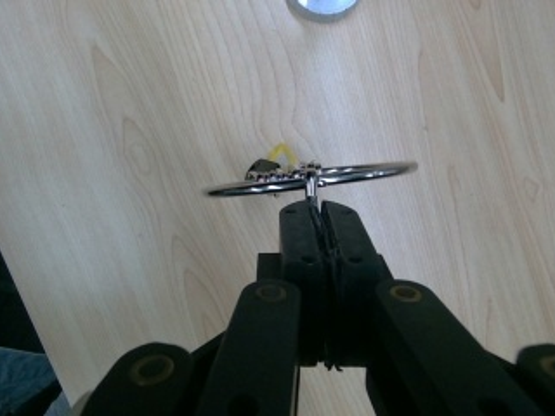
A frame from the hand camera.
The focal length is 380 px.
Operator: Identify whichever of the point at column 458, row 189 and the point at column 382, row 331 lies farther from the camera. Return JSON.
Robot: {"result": "point at column 458, row 189"}
